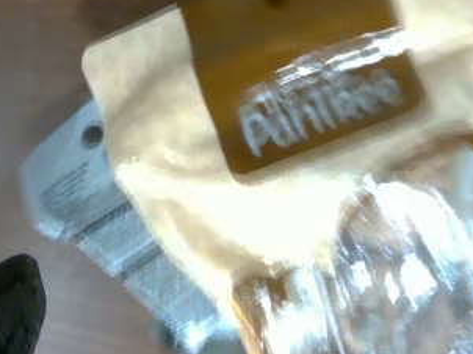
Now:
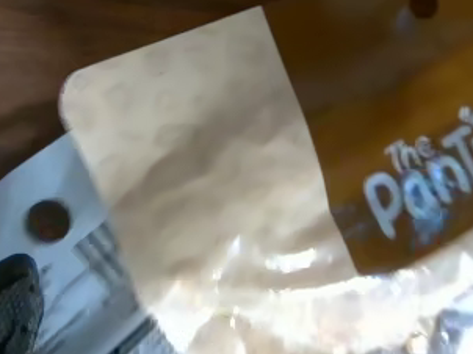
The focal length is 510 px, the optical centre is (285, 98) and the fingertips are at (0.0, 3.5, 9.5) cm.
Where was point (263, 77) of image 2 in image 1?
[178, 48]
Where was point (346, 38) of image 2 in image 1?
[231, 25]
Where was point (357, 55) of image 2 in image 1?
[238, 36]
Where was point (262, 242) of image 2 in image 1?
[173, 146]
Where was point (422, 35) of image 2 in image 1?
[277, 19]
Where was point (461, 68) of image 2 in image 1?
[313, 43]
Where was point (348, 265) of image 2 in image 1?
[225, 169]
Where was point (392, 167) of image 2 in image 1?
[265, 110]
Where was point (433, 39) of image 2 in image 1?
[285, 22]
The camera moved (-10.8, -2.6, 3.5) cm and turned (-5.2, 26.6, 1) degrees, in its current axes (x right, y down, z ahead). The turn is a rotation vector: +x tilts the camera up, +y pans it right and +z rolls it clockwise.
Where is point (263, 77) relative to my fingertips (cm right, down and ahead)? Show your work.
Match in image 1: (178, 48)
Lens distortion: small
Corrected for the turn = (178, 48) rotated by (5.2, -26.6, -1) degrees = (-126, -14)
Parallax in x = -126 - 263 = -389 px
Pixels from centre = -126 - 285 = -411 px
Depth = (focal length * move right - pixels from centre * move ahead) / parallax = (510 * (-10.8) - (-411) * 3.5) / (-389) = (-5508 - (-1438.5)) / (-389) = -4069.5 / (-389) = 10.5 cm
Right of the camera = (x - centre x) * depth / focal length = (263 - 285) * 10.5 / 510 = -0.5 cm
Down from the camera = (y - centre y) * depth / focal length = (77 - 98) * 10.5 / 510 = -0.4 cm
Offset = (right, down, depth) - fingertips = (-0.5, -0.4, 10.5) - (0.0, 3.5, 9.5) = (-0.5, -3.9, 1.0) cm
Would closing now pinch that exact spot? no
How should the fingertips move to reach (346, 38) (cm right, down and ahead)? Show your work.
Match in image 1: (231, 25)
Lens distortion: small
Corrected for the turn = (231, 25) rotated by (5.2, -26.6, -1) degrees = (-48, -38)
Parallax in x = -48 - 346 = -394 px
Pixels from centre = -48 - 285 = -333 px
Depth = (focal length * move right - pixels from centre * move ahead) / parallax = (510 * (-10.8) - (-333) * 3.5) / (-394) = (-5508 - (-1165.5)) / (-394) = -4342.5 / (-394) = 11.0 cm
Right of the camera = (x - centre x) * depth / focal length = (346 - 285) * 11.0 / 510 = 1.3 cm
Down from the camera = (y - centre y) * depth / focal length = (38 - 98) * 11.0 / 510 = -1.3 cm
Offset = (right, down, depth) - fingertips = (1.3, -1.3, 11.0) - (0.0, 3.5, 9.5) = (1.3, -4.8, 1.5) cm
Would closing now pinch that exact spot? no
